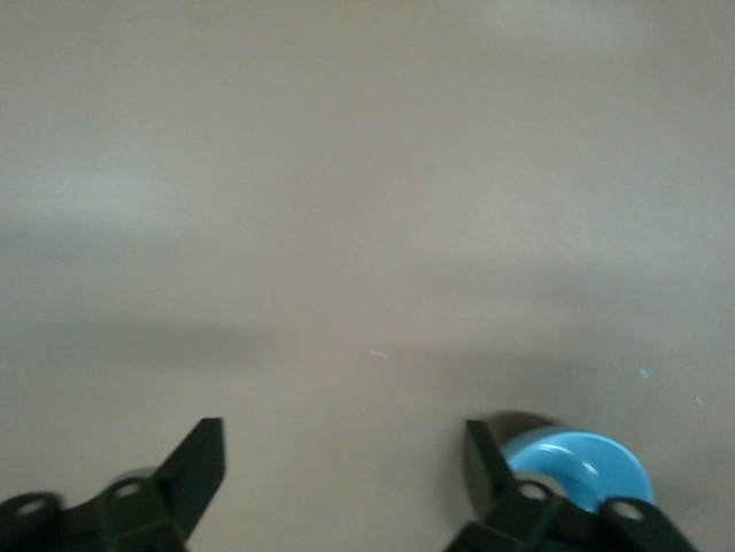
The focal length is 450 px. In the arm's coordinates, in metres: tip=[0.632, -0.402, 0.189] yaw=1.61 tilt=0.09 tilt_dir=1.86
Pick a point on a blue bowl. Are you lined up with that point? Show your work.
Blue bowl: at (595, 470)
Where the gripper would land: (337, 344)
Offset right in the image: about 0.199 m
Offset up in the image: about -0.103 m
Image right, in the arm's axes = (cos(yaw), sin(yaw)) = (cos(1.61), sin(1.61)) = (-0.039, 0.999)
Image up, in the arm's axes = (-sin(yaw), cos(yaw)) = (-0.999, -0.039)
Move = offset right * image right + offset up * image up = 0.199 * (-0.039, 0.999) + (-0.103) * (-0.999, -0.039) = (0.095, 0.203) m
New position = tip + move = (0.632, -0.402) + (0.095, 0.203) = (0.727, -0.199) m
Distance to move = sqrt(0.095^2 + 0.203^2) = 0.224 m
Lined up (within 0.02 m)? 0.224 >= 0.02, so no
